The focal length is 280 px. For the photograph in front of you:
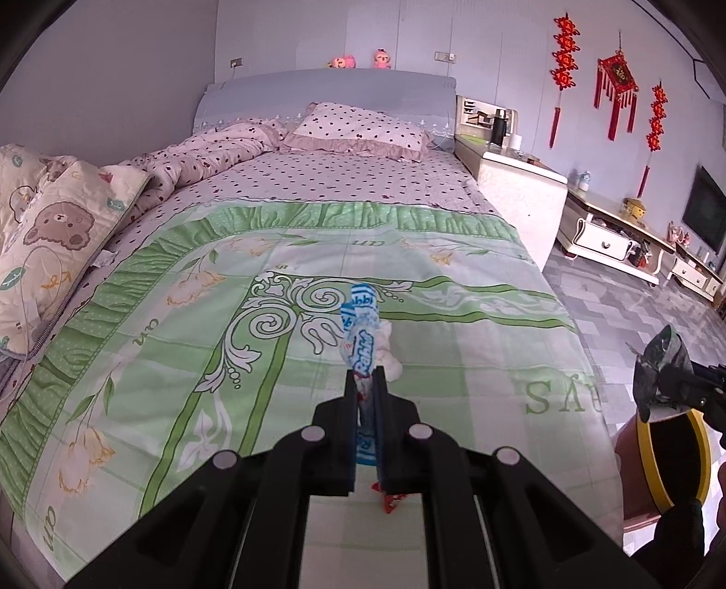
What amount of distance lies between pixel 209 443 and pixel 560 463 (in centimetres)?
37.7

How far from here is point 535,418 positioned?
0.26m

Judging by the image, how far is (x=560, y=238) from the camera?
173.3 centimetres

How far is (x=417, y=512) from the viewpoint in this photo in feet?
0.63

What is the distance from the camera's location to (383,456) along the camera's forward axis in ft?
0.23

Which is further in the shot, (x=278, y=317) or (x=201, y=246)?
(x=201, y=246)

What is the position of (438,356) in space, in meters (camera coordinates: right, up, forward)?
(0.096, -0.078, 0.344)

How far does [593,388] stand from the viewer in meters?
0.29

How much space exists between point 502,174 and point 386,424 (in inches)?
49.31

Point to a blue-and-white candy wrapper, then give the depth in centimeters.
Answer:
[359,332], 11.8 centimeters

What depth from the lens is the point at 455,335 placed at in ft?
1.23

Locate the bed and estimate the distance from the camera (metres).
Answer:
[454,289], 0.433 metres

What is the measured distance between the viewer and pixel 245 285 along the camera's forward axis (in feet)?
1.47

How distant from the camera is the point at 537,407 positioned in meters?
0.27

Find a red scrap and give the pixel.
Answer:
[387,499]

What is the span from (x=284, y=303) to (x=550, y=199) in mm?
1236

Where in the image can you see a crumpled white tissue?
(385,353)

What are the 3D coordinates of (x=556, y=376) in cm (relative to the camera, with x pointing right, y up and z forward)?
(26.1, -10.7, 30.5)

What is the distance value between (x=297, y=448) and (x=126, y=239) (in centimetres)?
85.8

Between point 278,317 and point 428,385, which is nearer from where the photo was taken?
point 428,385

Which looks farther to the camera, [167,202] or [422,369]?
[167,202]
